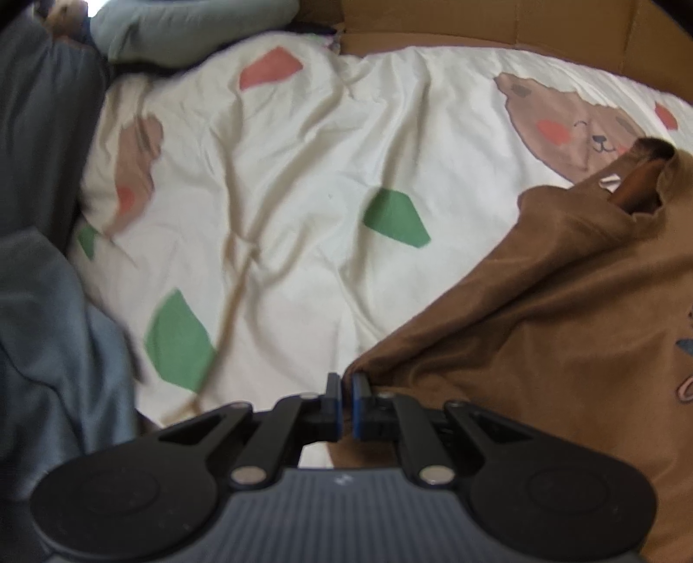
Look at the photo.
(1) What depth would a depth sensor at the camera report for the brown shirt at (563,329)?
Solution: 15.8 cm
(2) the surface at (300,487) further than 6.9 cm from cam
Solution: no
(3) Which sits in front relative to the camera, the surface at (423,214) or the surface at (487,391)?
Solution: the surface at (487,391)
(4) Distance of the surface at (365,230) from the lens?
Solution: 21.7 cm
